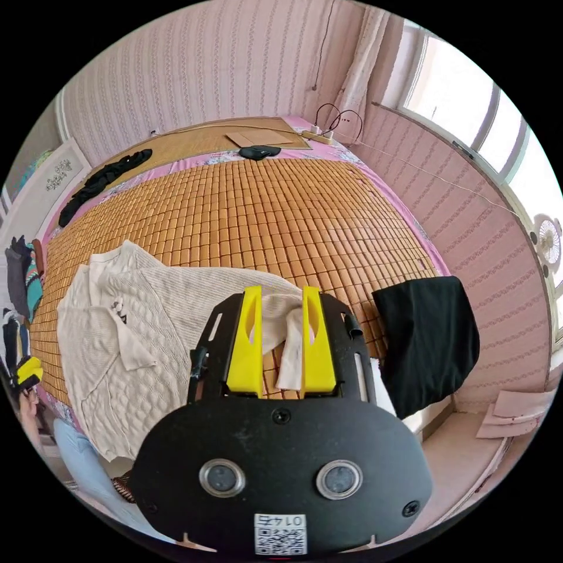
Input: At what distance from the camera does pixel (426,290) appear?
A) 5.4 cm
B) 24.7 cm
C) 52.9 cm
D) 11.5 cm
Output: B)
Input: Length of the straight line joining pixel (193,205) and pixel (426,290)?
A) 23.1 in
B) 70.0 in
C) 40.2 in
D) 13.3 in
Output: A)
